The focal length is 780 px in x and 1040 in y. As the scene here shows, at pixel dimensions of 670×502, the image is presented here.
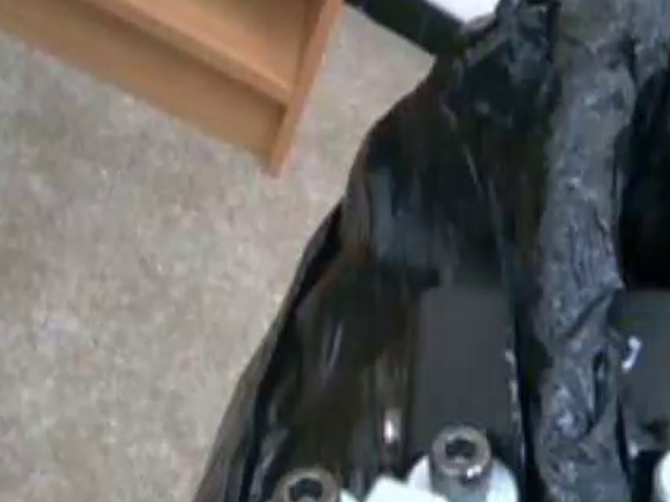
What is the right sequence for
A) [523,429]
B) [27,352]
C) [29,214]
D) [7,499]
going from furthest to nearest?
[29,214] → [27,352] → [7,499] → [523,429]

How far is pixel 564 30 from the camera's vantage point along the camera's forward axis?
4.61 inches

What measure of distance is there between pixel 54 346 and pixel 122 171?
0.148 meters

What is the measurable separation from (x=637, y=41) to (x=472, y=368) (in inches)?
2.26

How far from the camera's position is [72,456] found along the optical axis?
470mm

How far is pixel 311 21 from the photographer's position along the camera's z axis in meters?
0.690

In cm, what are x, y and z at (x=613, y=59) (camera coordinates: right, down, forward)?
(4.3, -2.2, 11.3)

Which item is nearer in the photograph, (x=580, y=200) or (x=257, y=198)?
(x=580, y=200)

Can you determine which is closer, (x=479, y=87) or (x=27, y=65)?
(x=479, y=87)

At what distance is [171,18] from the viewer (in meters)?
0.654

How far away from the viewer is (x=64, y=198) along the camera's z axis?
23.07 inches

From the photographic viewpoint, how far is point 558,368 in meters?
0.086

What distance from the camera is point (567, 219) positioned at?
3.86 inches

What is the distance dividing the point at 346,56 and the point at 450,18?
0.536 feet

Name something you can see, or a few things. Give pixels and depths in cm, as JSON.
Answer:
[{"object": "black liner", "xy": [571, 231], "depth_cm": 9.7}]

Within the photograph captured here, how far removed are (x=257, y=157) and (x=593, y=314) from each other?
2.060 ft

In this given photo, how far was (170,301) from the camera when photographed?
1.864 feet

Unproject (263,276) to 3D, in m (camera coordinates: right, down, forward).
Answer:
(-0.052, 0.015, 0.623)
